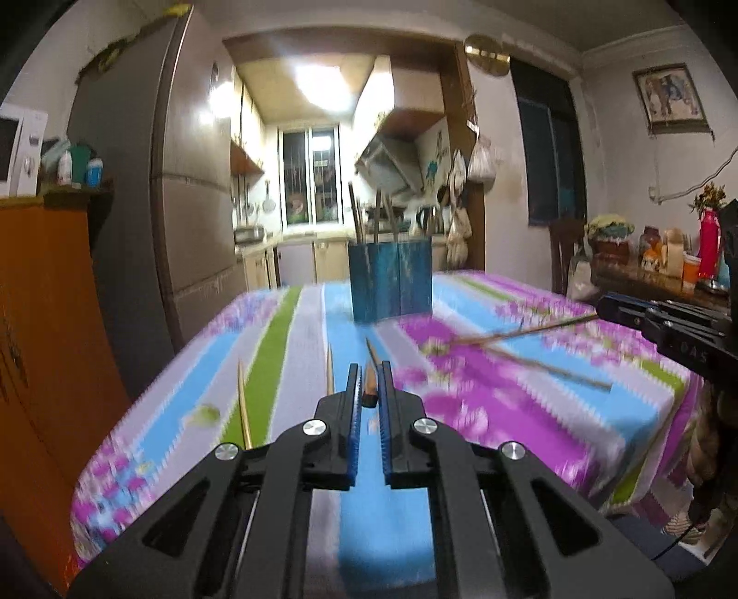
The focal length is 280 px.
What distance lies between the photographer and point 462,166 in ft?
4.71

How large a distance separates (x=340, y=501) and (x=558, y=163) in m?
2.35

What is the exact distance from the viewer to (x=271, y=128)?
2.94 meters

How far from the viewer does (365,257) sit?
450mm

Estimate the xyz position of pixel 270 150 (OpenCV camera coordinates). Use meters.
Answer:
(-1.235, -1.930, 3.016)

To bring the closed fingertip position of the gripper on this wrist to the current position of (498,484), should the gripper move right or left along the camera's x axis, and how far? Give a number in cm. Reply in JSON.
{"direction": "right", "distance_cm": 3.5}

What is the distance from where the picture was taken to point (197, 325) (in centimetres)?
78.1

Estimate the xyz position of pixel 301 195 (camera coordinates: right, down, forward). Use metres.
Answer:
(-0.877, -1.406, 3.378)

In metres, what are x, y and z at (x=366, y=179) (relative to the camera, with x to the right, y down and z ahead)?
(-0.037, -1.565, 3.304)

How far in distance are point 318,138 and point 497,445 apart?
151.25 inches

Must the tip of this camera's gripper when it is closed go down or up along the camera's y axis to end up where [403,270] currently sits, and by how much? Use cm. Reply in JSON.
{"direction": "up", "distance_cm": 9.2}

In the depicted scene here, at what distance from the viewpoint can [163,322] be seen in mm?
675

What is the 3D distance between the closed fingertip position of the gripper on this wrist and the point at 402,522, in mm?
98

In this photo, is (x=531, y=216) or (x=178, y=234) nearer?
(x=178, y=234)

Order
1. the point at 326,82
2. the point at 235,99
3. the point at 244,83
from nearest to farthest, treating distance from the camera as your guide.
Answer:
the point at 235,99 → the point at 244,83 → the point at 326,82

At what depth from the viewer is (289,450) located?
0.07 metres

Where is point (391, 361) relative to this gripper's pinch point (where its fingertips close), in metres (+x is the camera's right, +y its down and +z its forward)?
(0.027, 0.035, 0.213)

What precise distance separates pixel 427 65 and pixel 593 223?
165.0 cm

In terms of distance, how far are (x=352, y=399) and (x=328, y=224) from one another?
3.64 m

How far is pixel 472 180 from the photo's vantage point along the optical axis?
143.7 centimetres

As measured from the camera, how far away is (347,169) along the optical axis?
333.3 centimetres

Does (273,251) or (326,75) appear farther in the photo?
(273,251)

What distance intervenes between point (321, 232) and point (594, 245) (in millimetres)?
2855

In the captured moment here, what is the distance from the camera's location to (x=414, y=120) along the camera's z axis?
67.65 inches

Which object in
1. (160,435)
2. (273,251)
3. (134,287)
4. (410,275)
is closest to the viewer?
(160,435)

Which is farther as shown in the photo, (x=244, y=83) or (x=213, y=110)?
(x=244, y=83)

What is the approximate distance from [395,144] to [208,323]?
6.644 ft
